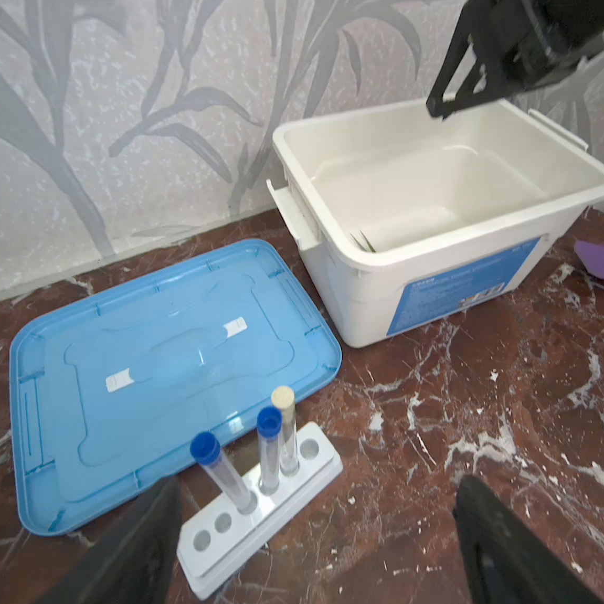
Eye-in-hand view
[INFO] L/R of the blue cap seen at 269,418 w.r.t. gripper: Left.
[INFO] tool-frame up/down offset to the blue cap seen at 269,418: 74 mm down.
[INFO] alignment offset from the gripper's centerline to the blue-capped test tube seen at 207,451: 63 mm left, 80 mm down.
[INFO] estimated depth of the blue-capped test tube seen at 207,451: 205 mm.
